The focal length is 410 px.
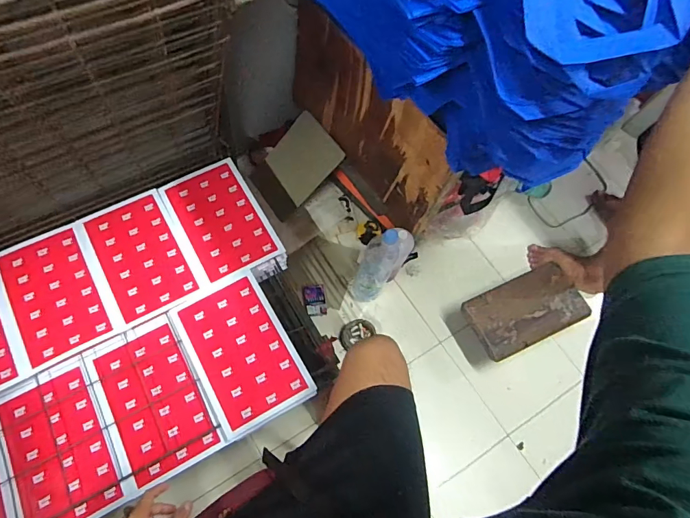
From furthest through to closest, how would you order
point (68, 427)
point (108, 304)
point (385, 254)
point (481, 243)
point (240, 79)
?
point (481, 243) > point (240, 79) > point (385, 254) > point (108, 304) > point (68, 427)

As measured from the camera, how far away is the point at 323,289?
119.8 cm

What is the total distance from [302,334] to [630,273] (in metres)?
0.784

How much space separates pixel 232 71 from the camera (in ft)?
3.848

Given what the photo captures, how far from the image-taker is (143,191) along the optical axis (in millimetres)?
1012

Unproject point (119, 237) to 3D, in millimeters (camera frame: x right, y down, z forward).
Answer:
(-552, -53, 948)

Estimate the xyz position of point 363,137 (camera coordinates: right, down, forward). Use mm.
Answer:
(43, -314, 1099)

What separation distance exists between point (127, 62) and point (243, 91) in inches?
24.47

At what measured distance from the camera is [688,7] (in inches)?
14.70

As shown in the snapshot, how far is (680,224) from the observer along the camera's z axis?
0.317 meters

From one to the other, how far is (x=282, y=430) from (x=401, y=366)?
530mm

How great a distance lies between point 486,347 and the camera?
3.844ft

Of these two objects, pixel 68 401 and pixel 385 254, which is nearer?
pixel 68 401

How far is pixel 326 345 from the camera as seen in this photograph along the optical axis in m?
0.909

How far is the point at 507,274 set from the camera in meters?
1.357

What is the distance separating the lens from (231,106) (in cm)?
124.1

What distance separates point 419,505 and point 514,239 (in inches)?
39.33

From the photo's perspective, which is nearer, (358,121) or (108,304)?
(108,304)

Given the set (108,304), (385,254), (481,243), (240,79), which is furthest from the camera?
(481,243)

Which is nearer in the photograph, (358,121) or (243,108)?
(358,121)

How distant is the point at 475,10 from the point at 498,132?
0.113 metres

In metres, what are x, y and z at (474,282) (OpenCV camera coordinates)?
(0.407, 0.079, 1.353)

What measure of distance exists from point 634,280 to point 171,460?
838mm
